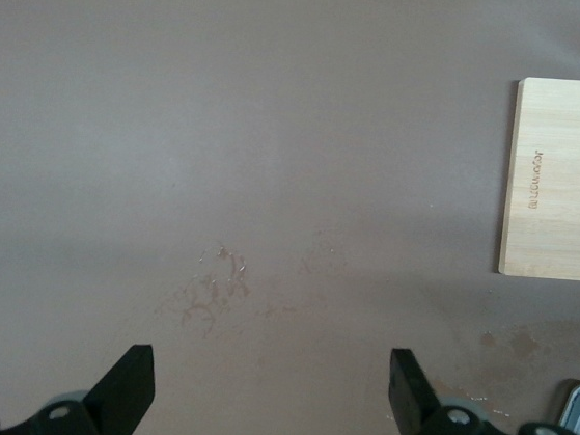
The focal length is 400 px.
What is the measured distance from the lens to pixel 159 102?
1.677 ft

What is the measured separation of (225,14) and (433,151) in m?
0.309

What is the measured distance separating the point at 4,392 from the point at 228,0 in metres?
0.599

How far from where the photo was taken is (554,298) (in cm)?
50.2

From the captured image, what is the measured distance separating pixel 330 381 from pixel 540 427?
1.503ft

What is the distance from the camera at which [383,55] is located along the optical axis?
492 mm

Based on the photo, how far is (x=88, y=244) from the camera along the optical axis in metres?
0.529

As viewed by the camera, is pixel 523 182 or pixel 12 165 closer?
pixel 523 182

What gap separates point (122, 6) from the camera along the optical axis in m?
0.505

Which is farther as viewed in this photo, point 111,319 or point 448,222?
point 111,319

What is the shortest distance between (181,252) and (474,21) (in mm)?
467

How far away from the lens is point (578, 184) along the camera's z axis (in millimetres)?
477

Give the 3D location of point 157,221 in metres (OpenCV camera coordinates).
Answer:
(-0.171, 0.005, 0.522)

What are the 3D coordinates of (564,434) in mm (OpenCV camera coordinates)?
(65, 51, 93)

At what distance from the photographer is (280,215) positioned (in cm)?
51.3

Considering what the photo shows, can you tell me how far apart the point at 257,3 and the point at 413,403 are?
501 mm

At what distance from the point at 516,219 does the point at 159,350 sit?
48.6 cm

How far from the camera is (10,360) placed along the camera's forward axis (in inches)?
21.54

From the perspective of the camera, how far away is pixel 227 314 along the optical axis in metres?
0.526

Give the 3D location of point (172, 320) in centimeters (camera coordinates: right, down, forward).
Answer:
(-15.4, 13.5, 53.1)
